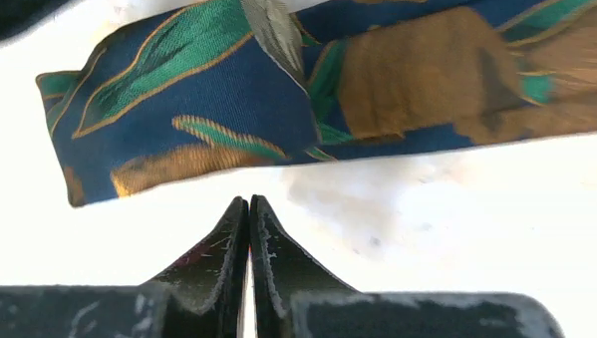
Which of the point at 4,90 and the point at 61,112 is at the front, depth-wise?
point at 61,112
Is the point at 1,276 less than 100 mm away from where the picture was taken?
no
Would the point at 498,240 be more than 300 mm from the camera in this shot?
no
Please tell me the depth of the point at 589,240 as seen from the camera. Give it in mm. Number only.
140
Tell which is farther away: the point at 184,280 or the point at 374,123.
point at 374,123
